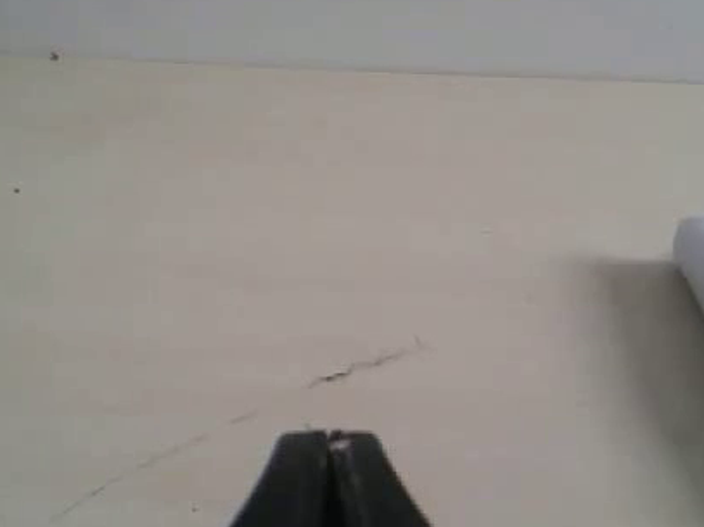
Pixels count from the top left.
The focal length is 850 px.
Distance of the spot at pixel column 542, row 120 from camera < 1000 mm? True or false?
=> true
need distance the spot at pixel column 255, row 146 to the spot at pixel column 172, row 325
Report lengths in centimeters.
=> about 19.0 cm
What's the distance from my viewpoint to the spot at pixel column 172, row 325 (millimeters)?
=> about 410 mm
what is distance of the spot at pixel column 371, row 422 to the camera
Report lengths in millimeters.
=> about 363 mm
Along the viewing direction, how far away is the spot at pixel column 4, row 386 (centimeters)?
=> about 37.1 cm
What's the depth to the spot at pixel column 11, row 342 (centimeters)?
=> about 39.4 cm
